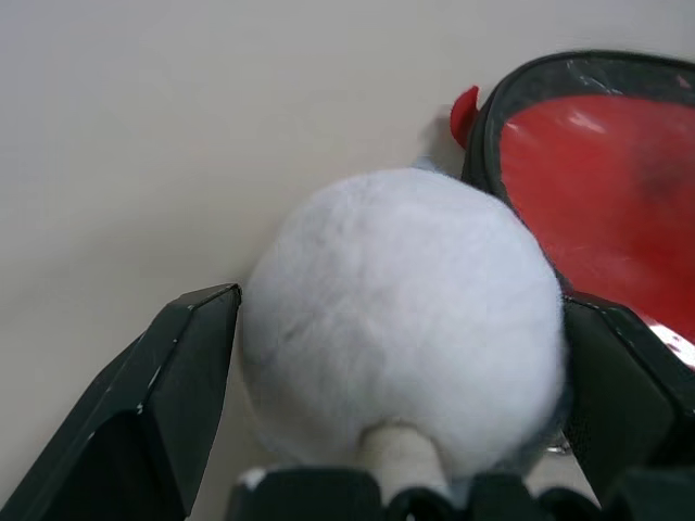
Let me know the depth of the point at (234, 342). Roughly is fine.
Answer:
about 10 centimetres
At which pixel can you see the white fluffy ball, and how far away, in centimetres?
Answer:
(403, 314), 7 centimetres
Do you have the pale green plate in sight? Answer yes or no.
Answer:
no
